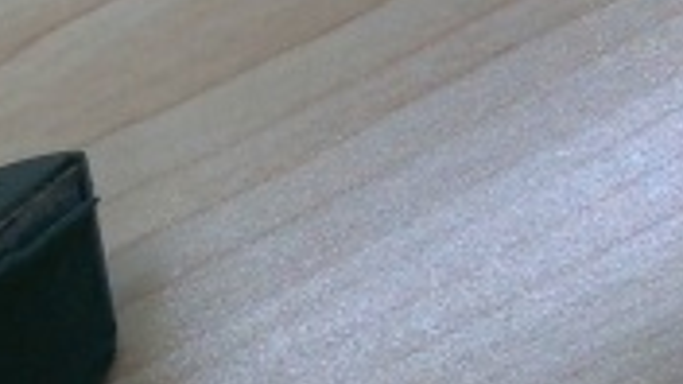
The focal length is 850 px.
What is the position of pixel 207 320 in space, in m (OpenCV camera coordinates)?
(-0.015, 0.015, 0.104)

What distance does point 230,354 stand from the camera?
0.102 metres

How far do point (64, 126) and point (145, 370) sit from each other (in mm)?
35

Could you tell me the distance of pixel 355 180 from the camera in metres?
0.108

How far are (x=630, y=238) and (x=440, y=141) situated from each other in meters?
0.027

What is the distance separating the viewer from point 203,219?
10.9cm

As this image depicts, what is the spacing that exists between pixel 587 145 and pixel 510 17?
2.2cm

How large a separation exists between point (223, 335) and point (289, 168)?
0.073ft

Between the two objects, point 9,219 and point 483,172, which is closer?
point 9,219

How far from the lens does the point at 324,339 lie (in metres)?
0.101

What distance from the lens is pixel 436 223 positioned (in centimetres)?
10.4

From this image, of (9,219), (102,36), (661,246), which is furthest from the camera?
(102,36)

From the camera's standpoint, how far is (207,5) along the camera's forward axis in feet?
0.395

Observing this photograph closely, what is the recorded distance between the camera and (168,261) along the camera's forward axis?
107 millimetres

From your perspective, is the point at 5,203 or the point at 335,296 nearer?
the point at 5,203

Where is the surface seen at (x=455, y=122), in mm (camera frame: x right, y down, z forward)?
(15, -9, 109)

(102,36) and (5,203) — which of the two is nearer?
(5,203)

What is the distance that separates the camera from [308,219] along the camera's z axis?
0.351 ft

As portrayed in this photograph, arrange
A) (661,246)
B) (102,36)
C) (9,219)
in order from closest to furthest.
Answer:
(9,219) < (661,246) < (102,36)

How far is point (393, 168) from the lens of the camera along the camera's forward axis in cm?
10.8

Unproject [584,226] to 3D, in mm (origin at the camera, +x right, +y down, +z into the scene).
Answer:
(30, 4, 102)

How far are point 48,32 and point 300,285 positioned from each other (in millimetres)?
51
